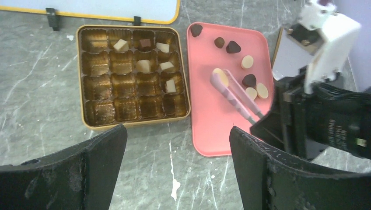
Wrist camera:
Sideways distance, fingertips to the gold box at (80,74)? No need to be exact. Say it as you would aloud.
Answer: Left seventeen centimetres.
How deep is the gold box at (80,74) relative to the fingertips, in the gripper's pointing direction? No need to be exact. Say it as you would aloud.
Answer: Fifteen centimetres.
